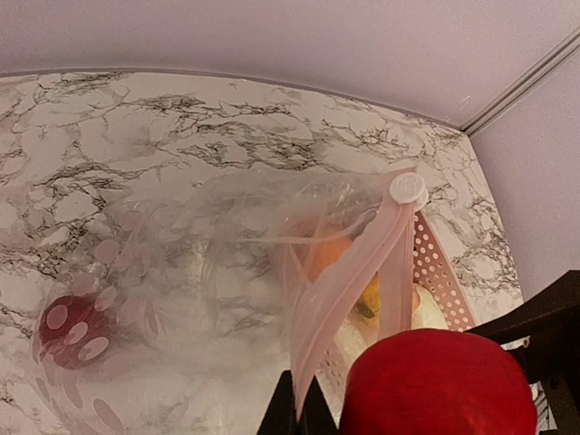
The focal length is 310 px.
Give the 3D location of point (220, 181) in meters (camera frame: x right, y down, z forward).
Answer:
(-0.099, -0.055, 0.393)

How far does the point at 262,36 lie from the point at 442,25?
0.328 meters

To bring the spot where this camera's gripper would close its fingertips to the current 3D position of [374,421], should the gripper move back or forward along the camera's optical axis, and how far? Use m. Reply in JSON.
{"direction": "back", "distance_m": 0.024}

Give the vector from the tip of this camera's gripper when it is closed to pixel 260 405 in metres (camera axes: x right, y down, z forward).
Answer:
(-0.041, 0.152, 0.210)

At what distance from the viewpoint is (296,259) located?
38.1 centimetres

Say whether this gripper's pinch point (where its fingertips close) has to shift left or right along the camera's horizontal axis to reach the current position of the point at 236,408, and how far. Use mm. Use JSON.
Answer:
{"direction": "left", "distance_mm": 67}

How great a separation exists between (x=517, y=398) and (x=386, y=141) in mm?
550

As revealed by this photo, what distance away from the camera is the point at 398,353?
3.26 inches

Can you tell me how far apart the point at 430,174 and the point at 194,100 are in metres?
0.462

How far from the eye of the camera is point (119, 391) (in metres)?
0.253

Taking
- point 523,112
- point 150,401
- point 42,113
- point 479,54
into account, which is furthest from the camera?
point 523,112

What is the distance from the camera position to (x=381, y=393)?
7.4cm

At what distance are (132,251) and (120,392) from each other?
0.160 metres

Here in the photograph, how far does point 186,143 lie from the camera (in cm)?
39.6

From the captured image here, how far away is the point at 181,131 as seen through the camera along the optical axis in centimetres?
40.0

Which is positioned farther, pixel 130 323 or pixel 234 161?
pixel 234 161

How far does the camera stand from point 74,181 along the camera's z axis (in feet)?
1.034

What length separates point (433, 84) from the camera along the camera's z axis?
1.902ft

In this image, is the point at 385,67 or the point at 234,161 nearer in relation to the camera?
the point at 234,161

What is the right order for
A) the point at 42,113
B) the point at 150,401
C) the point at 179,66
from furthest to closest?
the point at 179,66
the point at 42,113
the point at 150,401

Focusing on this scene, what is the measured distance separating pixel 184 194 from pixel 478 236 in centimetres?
57.0

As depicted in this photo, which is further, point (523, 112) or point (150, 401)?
point (523, 112)

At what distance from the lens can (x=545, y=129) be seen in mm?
540

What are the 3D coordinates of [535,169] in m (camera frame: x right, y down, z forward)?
(0.575, -0.128, 0.573)

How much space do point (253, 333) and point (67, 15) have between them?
52.9 centimetres

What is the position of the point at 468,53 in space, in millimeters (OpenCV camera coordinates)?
(358, -350, 497)

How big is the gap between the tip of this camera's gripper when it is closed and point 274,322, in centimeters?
26.5
